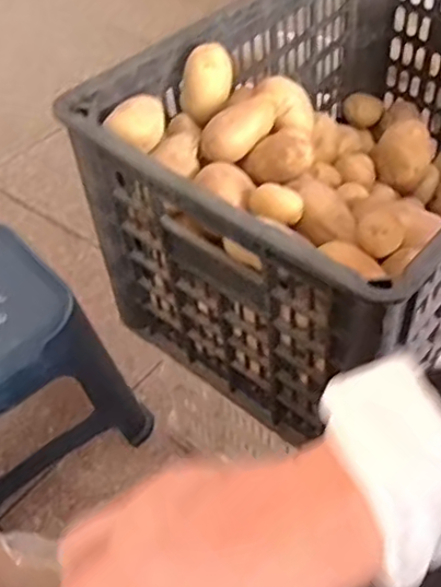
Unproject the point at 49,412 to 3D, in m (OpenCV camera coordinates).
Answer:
(-0.245, 0.175, 0.996)

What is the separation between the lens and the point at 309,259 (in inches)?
17.01

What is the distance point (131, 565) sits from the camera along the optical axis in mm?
243

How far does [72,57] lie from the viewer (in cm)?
166.5

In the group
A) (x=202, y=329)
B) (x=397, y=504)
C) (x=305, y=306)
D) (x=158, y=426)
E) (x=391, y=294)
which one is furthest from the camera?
(x=158, y=426)

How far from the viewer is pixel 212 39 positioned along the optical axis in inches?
24.67

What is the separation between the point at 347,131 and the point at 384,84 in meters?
0.18

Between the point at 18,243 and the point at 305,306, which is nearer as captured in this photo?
the point at 305,306

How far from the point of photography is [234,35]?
2.134 ft

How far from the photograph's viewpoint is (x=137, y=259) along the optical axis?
647mm

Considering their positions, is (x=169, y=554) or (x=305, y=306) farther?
(x=305, y=306)

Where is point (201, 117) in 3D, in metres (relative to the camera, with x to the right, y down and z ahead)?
(-0.015, -0.165, 0.626)

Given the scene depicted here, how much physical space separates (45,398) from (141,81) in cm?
55.1

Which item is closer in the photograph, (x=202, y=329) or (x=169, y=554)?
(x=169, y=554)

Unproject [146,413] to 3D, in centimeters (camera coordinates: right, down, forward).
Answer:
(-10.3, 17.3, 95.6)

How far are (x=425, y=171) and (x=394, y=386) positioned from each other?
1.696 feet

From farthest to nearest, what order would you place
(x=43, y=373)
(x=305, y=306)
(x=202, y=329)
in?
(x=43, y=373) > (x=202, y=329) > (x=305, y=306)

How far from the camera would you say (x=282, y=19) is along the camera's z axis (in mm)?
709

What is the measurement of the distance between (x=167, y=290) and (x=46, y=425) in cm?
44.4

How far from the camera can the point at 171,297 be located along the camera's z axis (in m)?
0.65

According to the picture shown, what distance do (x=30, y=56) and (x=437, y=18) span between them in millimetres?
1158

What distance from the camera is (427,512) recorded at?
0.773 ft

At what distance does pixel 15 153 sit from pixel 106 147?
3.026ft
